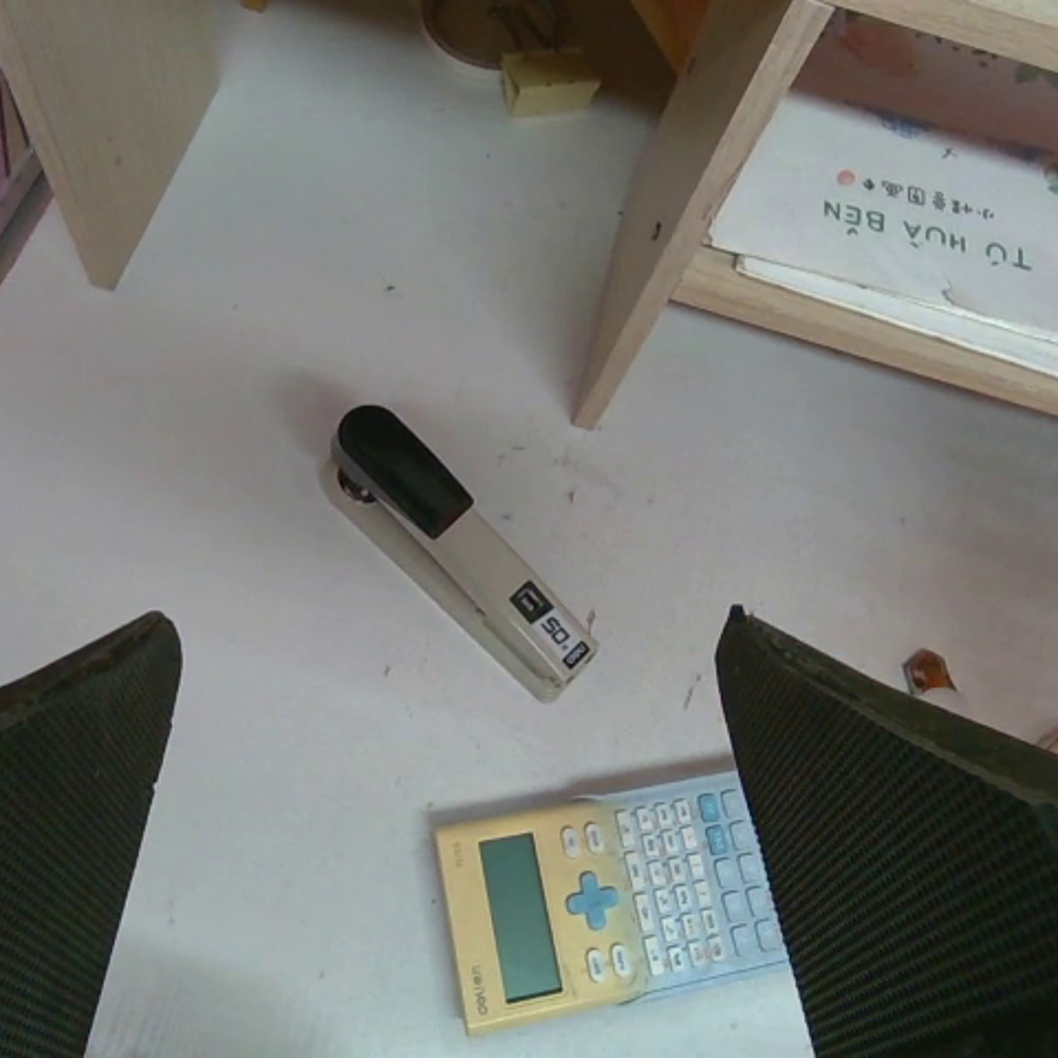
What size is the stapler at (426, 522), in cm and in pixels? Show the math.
Physical span: about 14.4 cm
Endpoints: (335, 431), (578, 674)
Span in pixels = sqrt((578 - 335)^2 + (674 - 431)^2) = 344 px
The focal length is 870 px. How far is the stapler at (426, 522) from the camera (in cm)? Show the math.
Depth = focal length * physical span / span in pixels = 870 * 14.4 / 344 = 36.4 cm
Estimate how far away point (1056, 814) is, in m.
0.066
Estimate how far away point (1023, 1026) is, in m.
0.073
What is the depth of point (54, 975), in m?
0.103
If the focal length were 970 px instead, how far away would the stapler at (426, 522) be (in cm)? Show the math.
Depth = focal length * physical span / span in pixels = 970 * 14.4 / 344 = 40.6 cm
